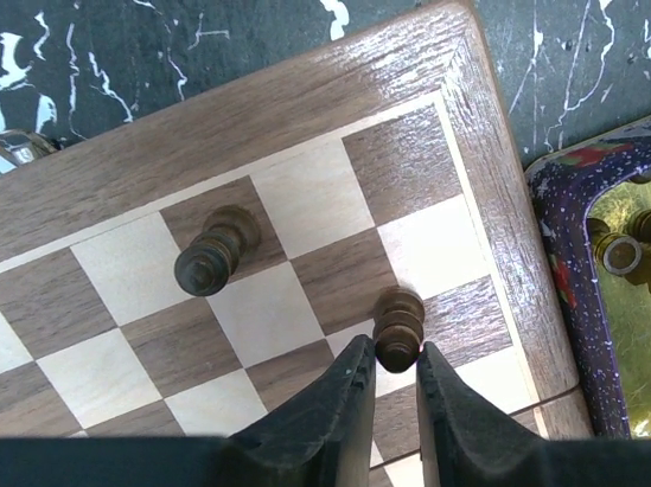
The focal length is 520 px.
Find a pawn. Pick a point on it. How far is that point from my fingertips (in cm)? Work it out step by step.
Where the fingertips would meet: at (394, 350), depth ≈ 14.9 cm
Pawn: at (399, 311), depth ≈ 16.3 cm
Ahead = object depth - fingertip depth = 16.3 - 14.9 = 1.4 cm
Right of the fingertips ≈ 0.1 cm
Down from the fingertips ≈ -1.1 cm
Total distance = sqrt(ahead^2 + right^2 + down^2) = sqrt(1.4^2 + 0.1^2 + (-1.1)^2) = 1.8 cm
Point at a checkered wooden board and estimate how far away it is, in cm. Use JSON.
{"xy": [66, 346], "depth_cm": 16.9}
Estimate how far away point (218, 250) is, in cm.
12.4
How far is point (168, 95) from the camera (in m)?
0.171
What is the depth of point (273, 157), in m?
0.158
